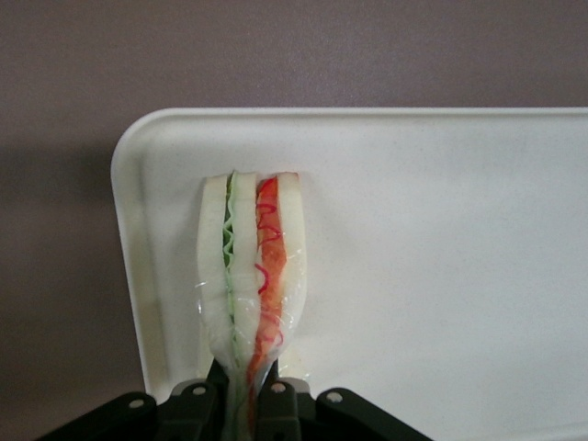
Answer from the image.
Input: How much distance separates the camera from point (354, 322)?
a) 0.420m
b) 0.230m
c) 0.126m
Output: b
Input: I'd like the distance from the camera to the tray at (441, 266).
a) 0.825m
b) 0.434m
c) 1.566m
d) 0.229m
Output: d
Input: Compute the depth of point (486, 115) in camera coordinates.
a) 0.313m
b) 0.206m
c) 0.477m
Output: b
Input: What's the depth of the sandwich at (251, 275) in this frame?
a) 0.057m
b) 0.143m
c) 0.090m
d) 0.226m
Output: b
